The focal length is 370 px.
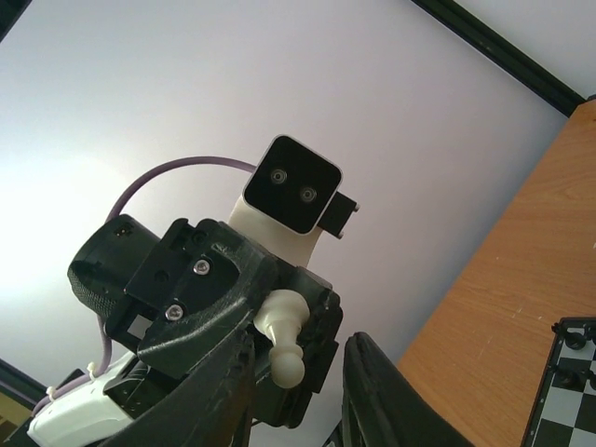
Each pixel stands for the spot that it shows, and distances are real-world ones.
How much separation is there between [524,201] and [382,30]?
1.335 ft

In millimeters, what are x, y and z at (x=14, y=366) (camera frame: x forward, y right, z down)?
(669, -525, 268)

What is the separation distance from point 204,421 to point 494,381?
0.48 meters

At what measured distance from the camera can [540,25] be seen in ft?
1.99

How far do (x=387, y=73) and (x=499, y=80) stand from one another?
222 millimetres

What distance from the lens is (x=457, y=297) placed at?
608mm

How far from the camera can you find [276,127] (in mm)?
684

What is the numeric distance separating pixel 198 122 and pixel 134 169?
148 millimetres

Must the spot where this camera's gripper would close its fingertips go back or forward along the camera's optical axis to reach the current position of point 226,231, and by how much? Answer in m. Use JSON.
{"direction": "forward", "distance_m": 0.058}

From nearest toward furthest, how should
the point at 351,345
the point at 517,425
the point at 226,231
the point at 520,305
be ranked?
the point at 351,345 → the point at 226,231 → the point at 517,425 → the point at 520,305

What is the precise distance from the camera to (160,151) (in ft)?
2.21

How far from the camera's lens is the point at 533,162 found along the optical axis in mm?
708

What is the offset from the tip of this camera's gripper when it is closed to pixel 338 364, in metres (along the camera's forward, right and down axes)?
(0.600, 0.077, 0.241)

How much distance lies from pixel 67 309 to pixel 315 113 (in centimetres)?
59.1

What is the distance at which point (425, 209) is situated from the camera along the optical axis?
70.0 cm

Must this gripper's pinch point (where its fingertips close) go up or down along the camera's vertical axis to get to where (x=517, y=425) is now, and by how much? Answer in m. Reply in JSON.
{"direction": "down", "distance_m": 0.176}

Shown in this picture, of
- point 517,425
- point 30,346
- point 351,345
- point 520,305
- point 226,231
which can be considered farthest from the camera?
point 30,346

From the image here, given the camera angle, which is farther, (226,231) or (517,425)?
(517,425)

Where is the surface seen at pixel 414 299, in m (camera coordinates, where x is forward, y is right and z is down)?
(0.701, 0.226, 0.149)

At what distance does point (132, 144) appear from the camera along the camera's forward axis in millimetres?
672

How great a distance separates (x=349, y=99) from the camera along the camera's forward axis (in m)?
0.69

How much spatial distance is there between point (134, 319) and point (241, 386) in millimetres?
106

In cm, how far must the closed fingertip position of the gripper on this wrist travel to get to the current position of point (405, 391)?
3.7

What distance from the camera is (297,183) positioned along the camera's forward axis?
0.627 feet

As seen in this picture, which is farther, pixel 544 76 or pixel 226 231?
pixel 544 76

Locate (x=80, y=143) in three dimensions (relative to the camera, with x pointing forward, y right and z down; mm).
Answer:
(667, -401, -144)
